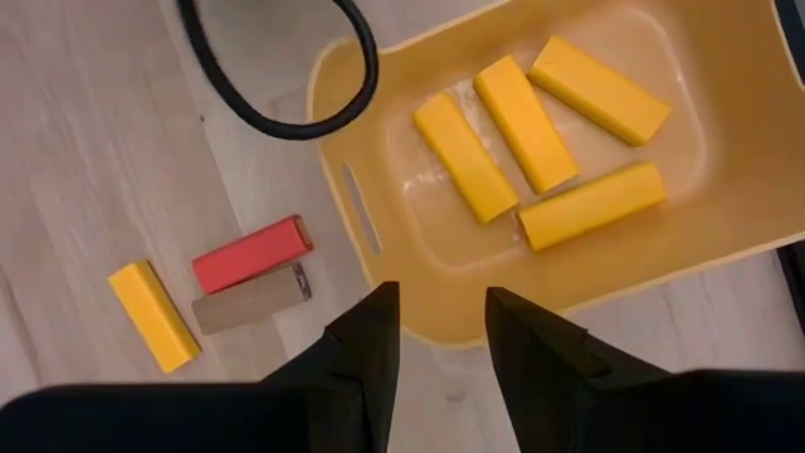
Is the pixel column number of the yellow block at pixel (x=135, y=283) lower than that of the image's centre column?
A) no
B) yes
B) yes
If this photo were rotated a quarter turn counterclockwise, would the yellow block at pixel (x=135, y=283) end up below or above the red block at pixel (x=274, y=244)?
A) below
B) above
A) below
